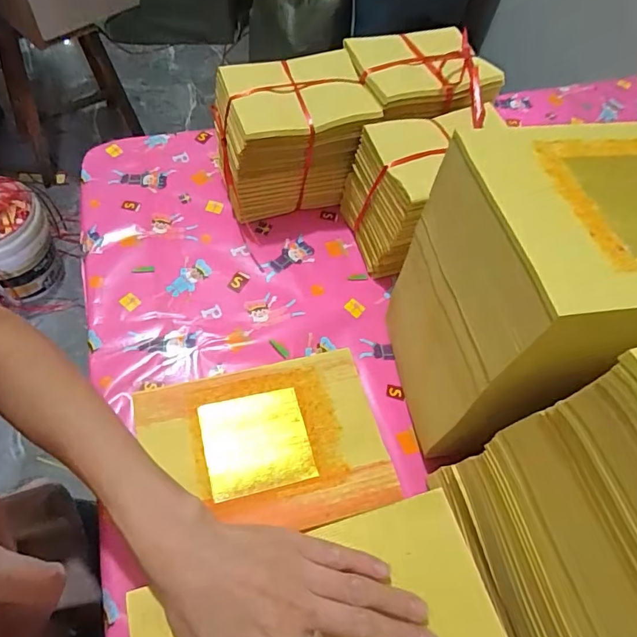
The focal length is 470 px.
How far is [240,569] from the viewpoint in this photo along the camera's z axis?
0.943 feet

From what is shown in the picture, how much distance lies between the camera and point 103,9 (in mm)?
1212

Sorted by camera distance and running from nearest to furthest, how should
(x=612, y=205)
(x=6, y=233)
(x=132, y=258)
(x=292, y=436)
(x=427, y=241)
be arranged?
1. (x=612, y=205)
2. (x=427, y=241)
3. (x=292, y=436)
4. (x=132, y=258)
5. (x=6, y=233)

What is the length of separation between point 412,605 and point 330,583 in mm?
54

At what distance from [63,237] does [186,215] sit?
1.06 m

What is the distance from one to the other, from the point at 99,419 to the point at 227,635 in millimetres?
160

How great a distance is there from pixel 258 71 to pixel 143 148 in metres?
0.20

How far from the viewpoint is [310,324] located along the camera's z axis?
0.54 meters

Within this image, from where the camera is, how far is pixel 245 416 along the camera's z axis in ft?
1.54

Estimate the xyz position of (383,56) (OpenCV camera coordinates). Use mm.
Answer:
(72, -305, 540)

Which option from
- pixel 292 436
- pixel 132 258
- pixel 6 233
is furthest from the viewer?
pixel 6 233

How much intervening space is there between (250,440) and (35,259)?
1059 mm

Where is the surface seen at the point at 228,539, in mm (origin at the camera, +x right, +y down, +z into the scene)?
(-59, 140, 297)

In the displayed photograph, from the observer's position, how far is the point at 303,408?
482 millimetres

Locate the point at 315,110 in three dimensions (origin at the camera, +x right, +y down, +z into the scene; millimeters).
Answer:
(-7, -245, 541)

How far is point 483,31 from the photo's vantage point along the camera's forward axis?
1286mm

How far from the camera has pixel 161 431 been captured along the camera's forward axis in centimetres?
44.8

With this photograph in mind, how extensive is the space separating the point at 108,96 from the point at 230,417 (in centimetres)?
158.6

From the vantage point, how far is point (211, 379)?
480 mm

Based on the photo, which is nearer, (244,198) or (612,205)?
(612,205)

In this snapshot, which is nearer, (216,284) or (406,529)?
(406,529)

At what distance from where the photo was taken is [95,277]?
0.52 meters

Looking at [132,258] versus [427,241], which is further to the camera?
[132,258]
